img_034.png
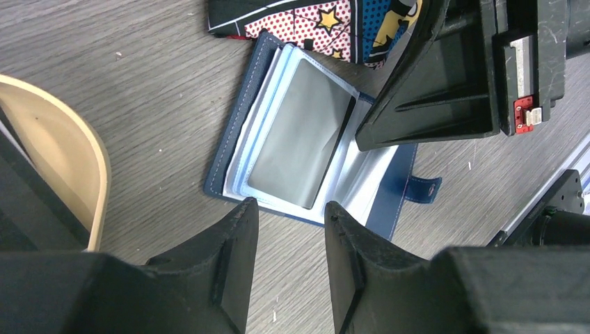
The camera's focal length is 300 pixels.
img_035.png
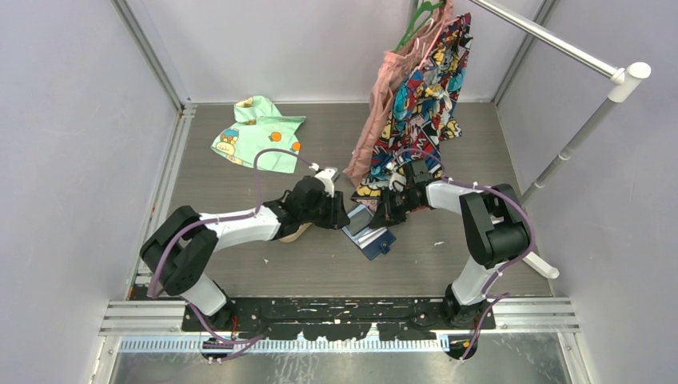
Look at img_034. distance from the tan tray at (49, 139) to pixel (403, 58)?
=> Estimated: 192 mm.
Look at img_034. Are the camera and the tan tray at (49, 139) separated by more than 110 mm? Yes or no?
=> Yes.
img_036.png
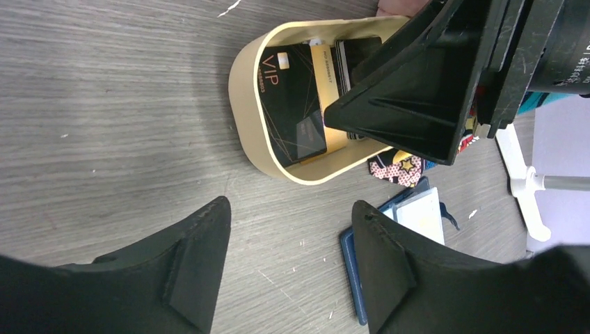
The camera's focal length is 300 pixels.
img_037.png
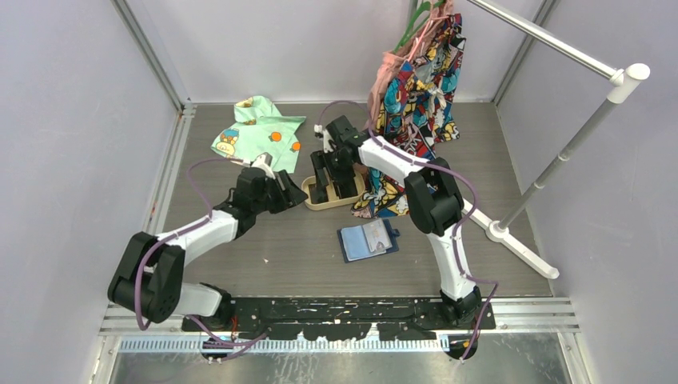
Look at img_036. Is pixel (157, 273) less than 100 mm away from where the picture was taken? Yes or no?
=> Yes.
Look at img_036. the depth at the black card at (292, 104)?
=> About 220 mm.
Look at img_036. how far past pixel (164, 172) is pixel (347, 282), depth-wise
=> It's 111 mm farther away.
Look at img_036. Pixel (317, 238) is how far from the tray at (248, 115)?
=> Straight line: 133 mm.
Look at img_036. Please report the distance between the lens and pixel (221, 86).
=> Around 199 mm.
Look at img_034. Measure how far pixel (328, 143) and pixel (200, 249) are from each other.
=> It's about 138 mm.
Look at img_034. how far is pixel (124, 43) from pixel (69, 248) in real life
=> Approximately 104 mm.
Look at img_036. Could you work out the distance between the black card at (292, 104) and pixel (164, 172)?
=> Estimated: 99 mm.
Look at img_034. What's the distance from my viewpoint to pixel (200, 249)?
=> Pixel (200, 249) sits about 83 mm away.
